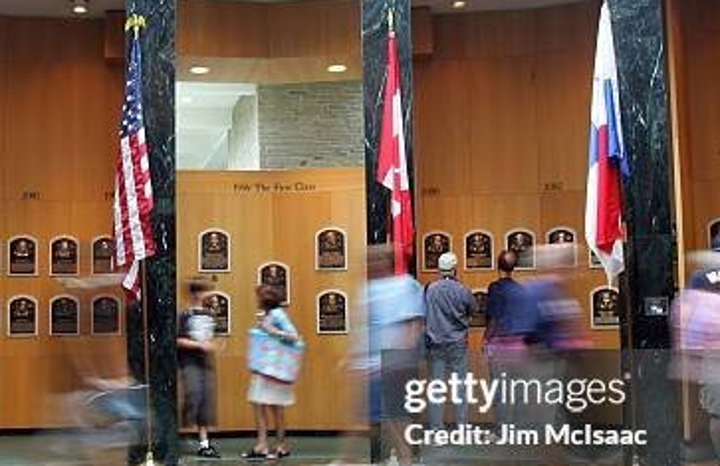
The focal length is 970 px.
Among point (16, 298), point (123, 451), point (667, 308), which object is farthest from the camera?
point (16, 298)

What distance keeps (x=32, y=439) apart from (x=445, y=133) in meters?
6.73

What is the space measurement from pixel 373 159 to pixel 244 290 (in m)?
3.32

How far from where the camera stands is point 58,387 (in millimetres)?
6911

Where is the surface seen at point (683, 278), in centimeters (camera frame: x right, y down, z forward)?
(350, 51, 1086)

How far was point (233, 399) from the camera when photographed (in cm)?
1223

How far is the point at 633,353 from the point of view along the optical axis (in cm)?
821

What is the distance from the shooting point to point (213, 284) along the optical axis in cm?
1241

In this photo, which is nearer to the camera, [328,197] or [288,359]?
[288,359]

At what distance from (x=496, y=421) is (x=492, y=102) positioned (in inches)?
273

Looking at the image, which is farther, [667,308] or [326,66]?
[326,66]

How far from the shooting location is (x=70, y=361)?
6836mm

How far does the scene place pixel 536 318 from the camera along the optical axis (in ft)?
22.4

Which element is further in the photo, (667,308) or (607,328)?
(607,328)

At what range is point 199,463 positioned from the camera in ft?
31.4

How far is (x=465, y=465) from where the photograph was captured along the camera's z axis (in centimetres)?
780

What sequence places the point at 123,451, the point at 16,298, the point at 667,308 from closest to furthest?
the point at 123,451 → the point at 667,308 → the point at 16,298

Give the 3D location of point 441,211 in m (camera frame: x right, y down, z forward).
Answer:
(1.08, -0.29, 13.20)

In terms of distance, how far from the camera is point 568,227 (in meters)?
12.9

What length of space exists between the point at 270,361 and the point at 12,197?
4982 millimetres

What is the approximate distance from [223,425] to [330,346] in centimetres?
172

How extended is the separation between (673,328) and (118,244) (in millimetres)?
5358

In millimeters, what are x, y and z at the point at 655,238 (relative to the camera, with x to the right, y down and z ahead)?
(2797, 65, 9498)
